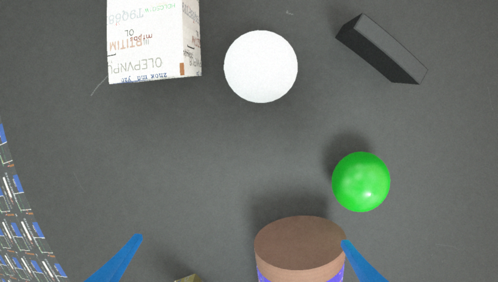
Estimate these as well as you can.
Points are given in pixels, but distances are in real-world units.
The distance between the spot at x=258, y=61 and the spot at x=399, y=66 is 7.9 centimeters.
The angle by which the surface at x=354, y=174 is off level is 50 degrees.
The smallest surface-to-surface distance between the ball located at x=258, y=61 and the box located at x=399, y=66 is 3.3 centimeters.
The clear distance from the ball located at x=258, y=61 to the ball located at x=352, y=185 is 5.7 centimeters.
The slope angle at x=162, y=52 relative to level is 0 degrees.
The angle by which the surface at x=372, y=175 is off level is 34 degrees.
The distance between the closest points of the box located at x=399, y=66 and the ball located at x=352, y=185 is 5.1 centimeters.
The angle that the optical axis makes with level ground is 76 degrees.
